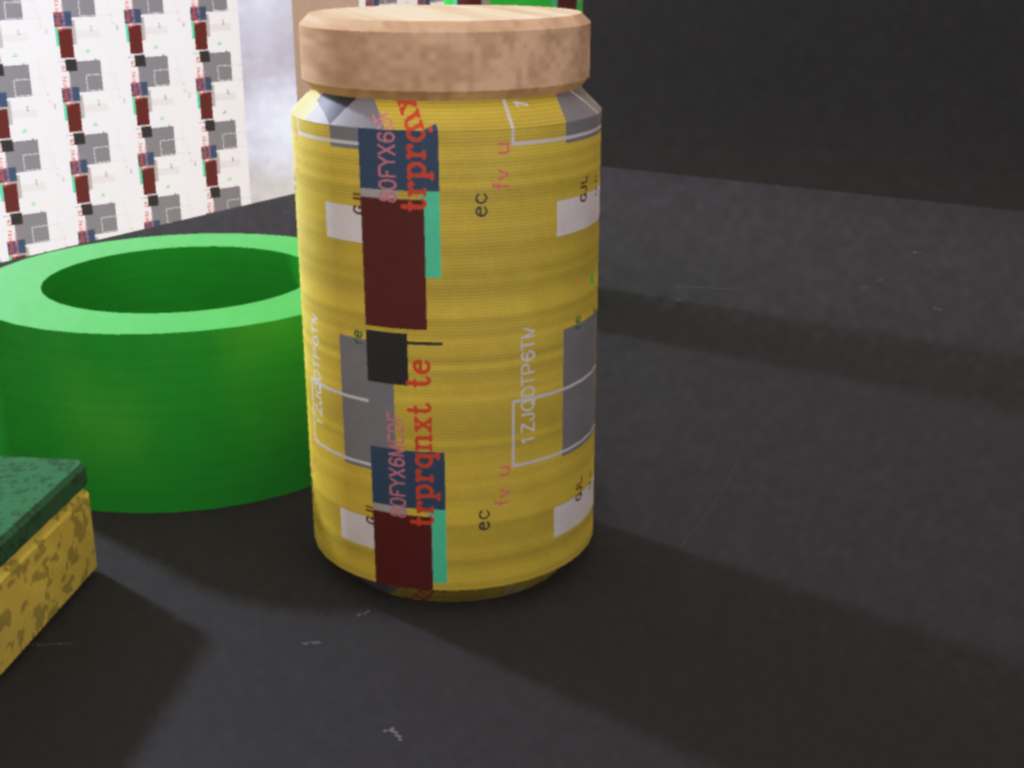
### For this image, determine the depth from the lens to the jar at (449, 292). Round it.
26 centimetres

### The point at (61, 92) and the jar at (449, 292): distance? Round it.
319 centimetres

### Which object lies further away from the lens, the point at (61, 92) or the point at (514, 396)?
The point at (61, 92)

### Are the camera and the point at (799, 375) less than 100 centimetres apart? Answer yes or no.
Yes

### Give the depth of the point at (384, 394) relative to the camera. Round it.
27 centimetres

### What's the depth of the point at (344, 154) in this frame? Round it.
26 centimetres

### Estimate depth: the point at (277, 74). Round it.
216 centimetres

